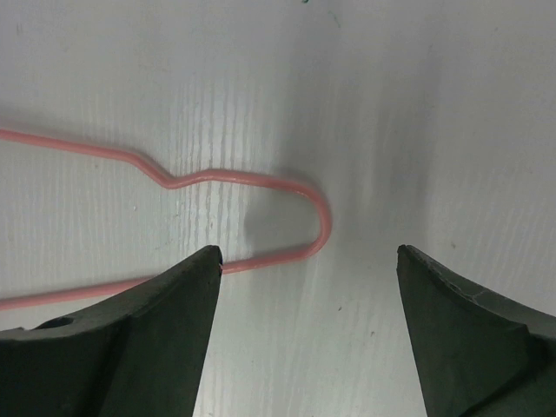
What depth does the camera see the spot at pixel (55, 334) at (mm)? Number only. 65
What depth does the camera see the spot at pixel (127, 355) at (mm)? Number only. 78
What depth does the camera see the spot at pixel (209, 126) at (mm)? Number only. 165
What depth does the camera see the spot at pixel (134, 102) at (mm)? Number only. 166
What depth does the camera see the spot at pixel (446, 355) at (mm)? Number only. 92
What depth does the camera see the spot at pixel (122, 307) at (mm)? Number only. 89
